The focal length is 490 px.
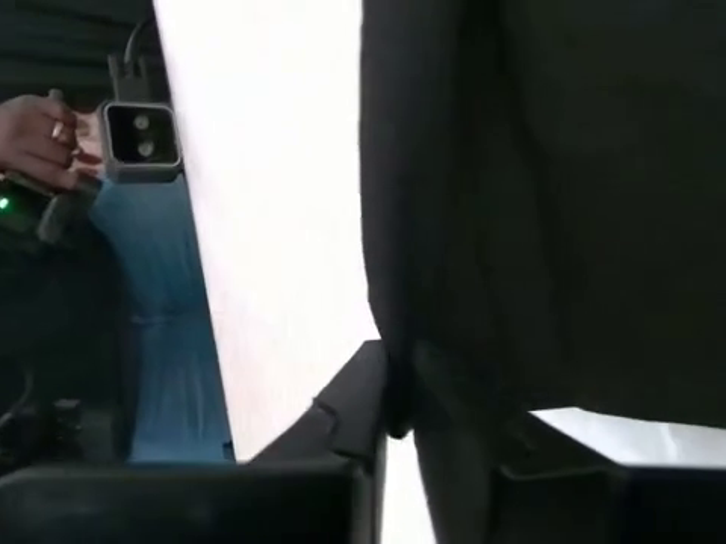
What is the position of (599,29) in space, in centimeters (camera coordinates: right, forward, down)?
(5.4, 11.1, -5.5)

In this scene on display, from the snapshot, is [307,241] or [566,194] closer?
[566,194]

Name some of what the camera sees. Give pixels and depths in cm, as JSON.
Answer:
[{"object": "cloth", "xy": [483, 302], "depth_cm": 13.1}]

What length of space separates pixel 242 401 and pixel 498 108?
230 millimetres

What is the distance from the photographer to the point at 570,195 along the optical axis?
0.392 ft

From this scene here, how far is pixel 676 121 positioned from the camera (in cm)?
10.3

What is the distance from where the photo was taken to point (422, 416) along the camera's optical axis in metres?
0.093

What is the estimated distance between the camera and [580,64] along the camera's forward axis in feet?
0.377

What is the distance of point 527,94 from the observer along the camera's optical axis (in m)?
0.125

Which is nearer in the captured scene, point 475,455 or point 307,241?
point 475,455

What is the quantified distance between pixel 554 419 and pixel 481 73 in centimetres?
9.6

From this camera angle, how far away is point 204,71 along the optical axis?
0.937 feet

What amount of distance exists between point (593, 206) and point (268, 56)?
17.3 centimetres

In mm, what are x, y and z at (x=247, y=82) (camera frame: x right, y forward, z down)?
(-59, 247, -96)

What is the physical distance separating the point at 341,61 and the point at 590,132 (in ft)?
0.350

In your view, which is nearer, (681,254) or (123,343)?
(681,254)

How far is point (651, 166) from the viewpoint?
0.351 ft

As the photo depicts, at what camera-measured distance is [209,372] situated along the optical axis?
33.63 inches
